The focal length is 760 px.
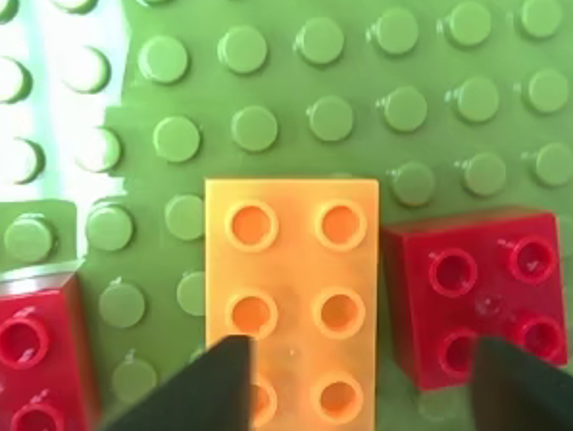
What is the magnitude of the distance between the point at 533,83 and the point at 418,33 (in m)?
0.03

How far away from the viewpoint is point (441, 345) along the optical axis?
14.8 cm

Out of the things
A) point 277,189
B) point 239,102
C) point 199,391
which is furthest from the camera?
point 239,102

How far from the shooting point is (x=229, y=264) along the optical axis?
5.50 inches

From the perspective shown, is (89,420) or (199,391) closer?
(199,391)

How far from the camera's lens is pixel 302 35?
0.518 feet

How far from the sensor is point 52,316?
14.2 centimetres

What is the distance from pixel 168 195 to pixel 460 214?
0.06 meters

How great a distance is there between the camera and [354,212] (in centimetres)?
14.1

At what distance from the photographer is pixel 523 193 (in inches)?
6.69

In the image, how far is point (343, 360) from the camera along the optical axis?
0.14 metres

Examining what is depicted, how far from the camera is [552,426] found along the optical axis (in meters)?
0.08

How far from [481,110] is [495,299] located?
0.136ft

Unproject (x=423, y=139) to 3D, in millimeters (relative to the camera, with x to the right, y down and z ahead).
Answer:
(30, -17, 166)

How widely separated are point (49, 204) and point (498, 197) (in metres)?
0.10

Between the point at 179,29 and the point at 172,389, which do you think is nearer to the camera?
the point at 172,389

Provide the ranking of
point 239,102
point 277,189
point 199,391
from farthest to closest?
point 239,102 → point 277,189 → point 199,391

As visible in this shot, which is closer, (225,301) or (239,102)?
(225,301)

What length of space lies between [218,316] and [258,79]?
52 mm

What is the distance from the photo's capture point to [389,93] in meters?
0.16

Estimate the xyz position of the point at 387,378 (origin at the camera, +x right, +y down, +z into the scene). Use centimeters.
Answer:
(2.3, 3.6, 16.9)

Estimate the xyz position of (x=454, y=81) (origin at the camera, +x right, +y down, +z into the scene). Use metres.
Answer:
(0.037, -0.029, 0.165)
